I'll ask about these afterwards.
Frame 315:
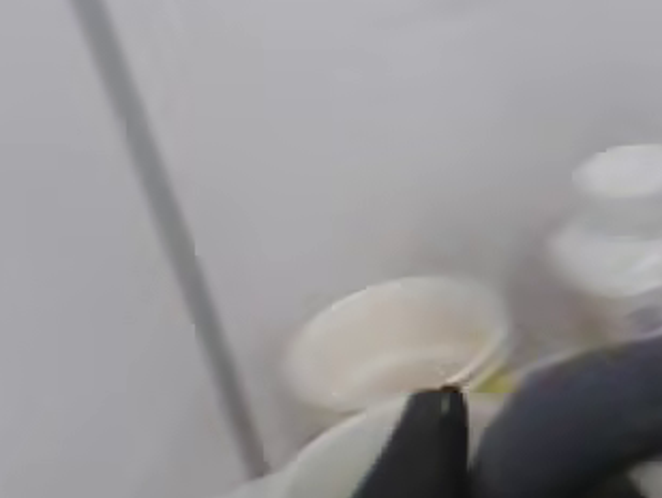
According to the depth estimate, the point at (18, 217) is 38.2 centimetres from the camera.
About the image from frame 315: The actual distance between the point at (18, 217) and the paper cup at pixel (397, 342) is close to 13.7 centimetres.
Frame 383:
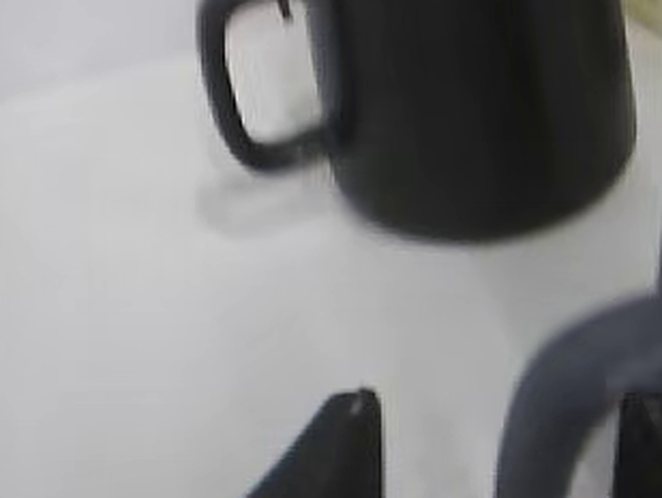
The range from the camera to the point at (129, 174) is 35.0 centimetres.
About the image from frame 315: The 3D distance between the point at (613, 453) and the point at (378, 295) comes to 29.5 centimetres.
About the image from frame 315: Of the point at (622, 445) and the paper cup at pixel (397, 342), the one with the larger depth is the paper cup at pixel (397, 342).
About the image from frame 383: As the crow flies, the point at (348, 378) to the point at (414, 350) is 1.7 centimetres.
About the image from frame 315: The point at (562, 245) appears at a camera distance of 35.3 centimetres.
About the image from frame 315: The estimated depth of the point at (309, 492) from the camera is 30.7 centimetres.
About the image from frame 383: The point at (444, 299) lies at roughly 26.2 centimetres from the camera.
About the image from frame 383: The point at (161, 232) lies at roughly 31.7 centimetres from the camera.
